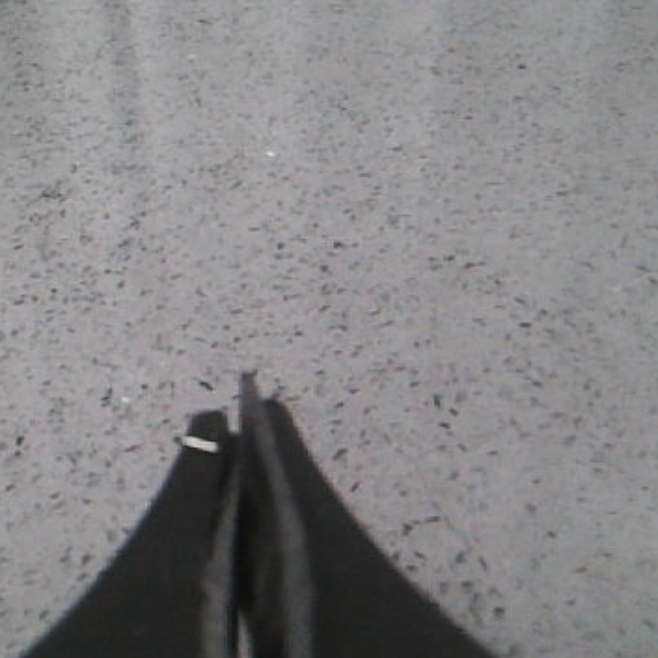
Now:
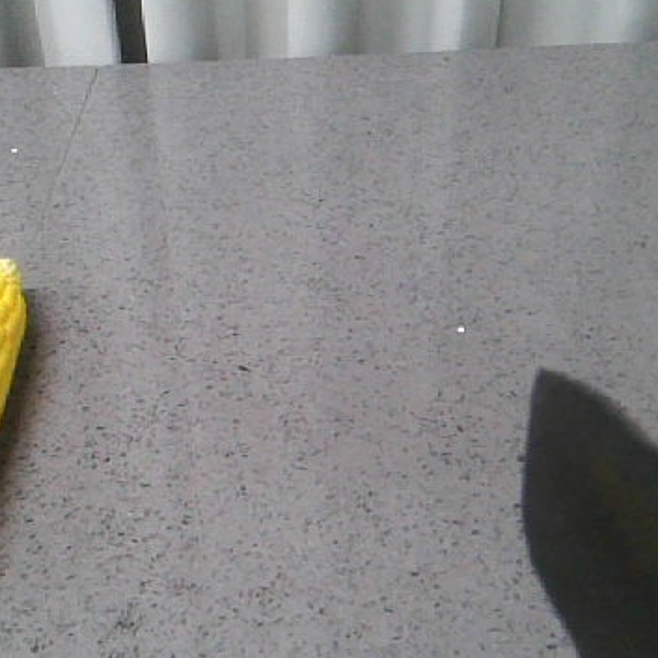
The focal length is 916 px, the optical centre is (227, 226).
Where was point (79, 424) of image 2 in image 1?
[10, 62]
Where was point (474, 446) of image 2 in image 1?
[468, 61]
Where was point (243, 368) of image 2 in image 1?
[203, 21]
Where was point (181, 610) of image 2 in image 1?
[119, 183]
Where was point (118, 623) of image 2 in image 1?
[42, 194]
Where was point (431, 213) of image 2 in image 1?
out of view
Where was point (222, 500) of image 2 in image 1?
[173, 107]
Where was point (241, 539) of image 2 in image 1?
[193, 133]
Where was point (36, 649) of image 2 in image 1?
out of view
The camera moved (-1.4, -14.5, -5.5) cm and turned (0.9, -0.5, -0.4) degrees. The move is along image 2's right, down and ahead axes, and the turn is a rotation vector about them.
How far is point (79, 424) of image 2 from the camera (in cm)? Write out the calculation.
In image 1: (10, 62)
Lens distortion: small
Corrected for the turn = (10, 62) rotated by (-0.9, 0.5, 0.4) degrees = (20, 76)
Shift in y = 76 − 424 = -348 px
Pixels from centre = 76 − 226 = -150 px
Depth = (focal length × move down − pixels from centre × move ahead) / shift = (916 × (-14.5) − (-150) × (-5.5)) / (-348) = (-13282 − 825) / (-348) = -14107 / (-348) = 40.5 cm
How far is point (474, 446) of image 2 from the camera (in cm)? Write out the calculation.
In image 1: (468, 61)
Lens distortion: small
Corrected for the turn = (468, 61) rotated by (-0.9, 0.5, 0.4) degrees = (477, 77)
Shift in y = 77 − 446 = -369 px
Pixels from centre = 77 − 226 = -149 px
Depth = (focal length × move down − pixels from centre × move ahead) / shift = (916 × (-14.5) − (-149) × (-5.5)) / (-369) = (-13282 − 819.5) / (-369) = -14101.5 / (-369) = 38.2 cm
